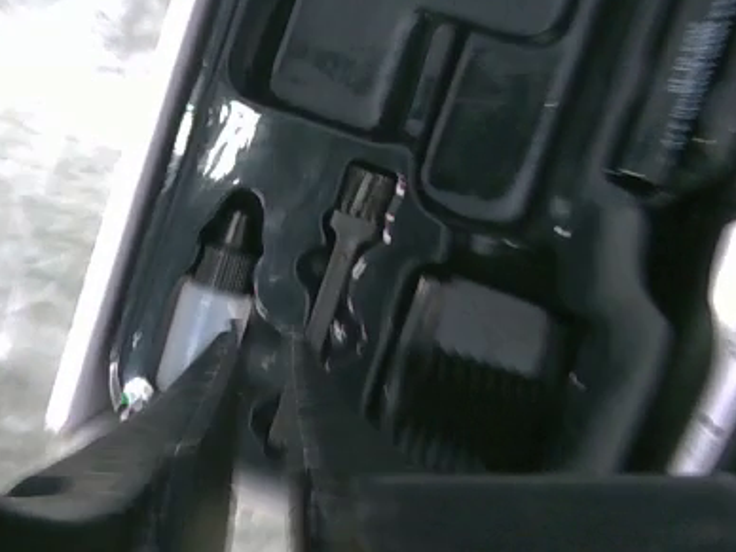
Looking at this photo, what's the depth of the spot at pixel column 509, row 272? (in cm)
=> 20.8 centimeters or so.
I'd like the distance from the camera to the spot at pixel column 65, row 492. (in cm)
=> 7.1 centimeters or so.
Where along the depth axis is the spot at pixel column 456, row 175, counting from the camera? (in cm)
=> Maybe 22.6 centimeters.
